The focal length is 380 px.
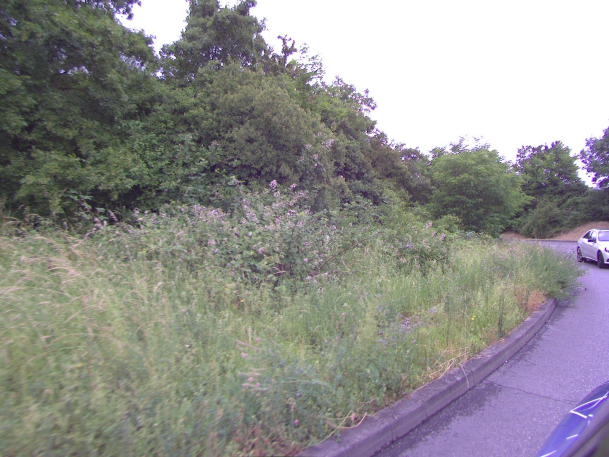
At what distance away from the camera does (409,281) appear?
6733 millimetres

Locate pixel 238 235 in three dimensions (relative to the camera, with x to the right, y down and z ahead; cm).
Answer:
(-108, 11, 608)

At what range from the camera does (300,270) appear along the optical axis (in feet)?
19.6

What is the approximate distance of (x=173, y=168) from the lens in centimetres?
865

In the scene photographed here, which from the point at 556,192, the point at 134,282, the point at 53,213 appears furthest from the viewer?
the point at 556,192

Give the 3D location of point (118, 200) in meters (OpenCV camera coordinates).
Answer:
(-4.27, -0.61, 8.40)

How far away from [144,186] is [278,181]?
3.30 metres

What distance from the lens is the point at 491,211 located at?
860 inches

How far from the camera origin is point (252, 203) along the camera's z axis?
7612 millimetres

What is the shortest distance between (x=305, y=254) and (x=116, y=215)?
5.18 metres

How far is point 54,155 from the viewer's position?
305 inches

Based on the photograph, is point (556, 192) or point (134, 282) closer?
point (134, 282)

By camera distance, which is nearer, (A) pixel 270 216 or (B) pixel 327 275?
(A) pixel 270 216

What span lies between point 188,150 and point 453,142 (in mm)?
17684

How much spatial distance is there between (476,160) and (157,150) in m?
13.6

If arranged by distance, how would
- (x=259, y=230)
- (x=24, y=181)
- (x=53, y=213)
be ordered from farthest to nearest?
1. (x=53, y=213)
2. (x=24, y=181)
3. (x=259, y=230)

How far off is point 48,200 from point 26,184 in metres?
0.49

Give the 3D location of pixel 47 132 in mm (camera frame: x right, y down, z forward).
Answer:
(-5321, -1910, 7451)

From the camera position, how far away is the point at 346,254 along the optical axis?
344 inches

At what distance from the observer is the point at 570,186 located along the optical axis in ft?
137

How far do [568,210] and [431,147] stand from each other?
24098 millimetres

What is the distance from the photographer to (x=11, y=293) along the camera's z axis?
3.92 m

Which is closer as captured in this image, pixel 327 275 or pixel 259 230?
pixel 259 230
